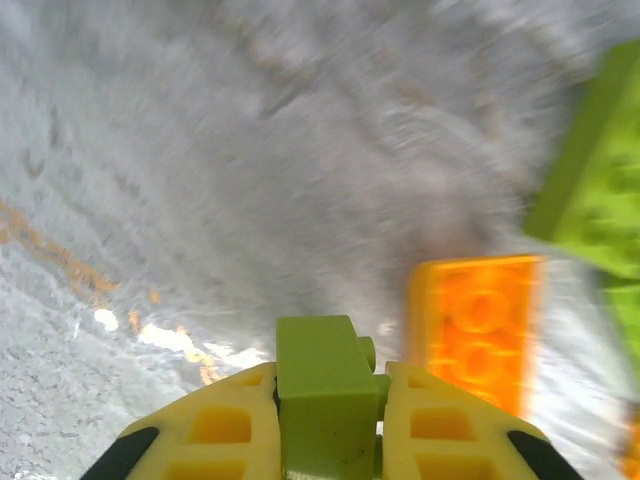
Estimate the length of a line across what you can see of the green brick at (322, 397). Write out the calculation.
Actual span: about 1.8 cm
Endpoints: (279, 398), (380, 397)
Apparent span = sqrt((380 - 279)^2 + (398 - 397)^2) = 101 px
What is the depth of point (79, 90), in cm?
10.1
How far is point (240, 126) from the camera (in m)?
0.110
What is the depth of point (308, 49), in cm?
10.8
